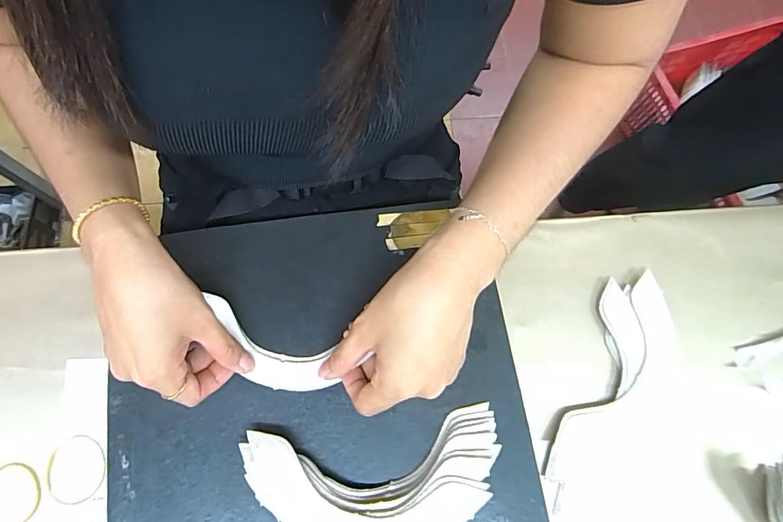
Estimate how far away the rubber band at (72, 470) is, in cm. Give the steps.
Edge pixels: (76, 435), (76, 506)
Real size: about 5.4 cm
Size in pixels = 506 - 435 = 71 px
Focal length: about 440 px
Distance from the camera = focal length * real size / size in pixels = 440 * 5.4 / 71 = 33.5 cm
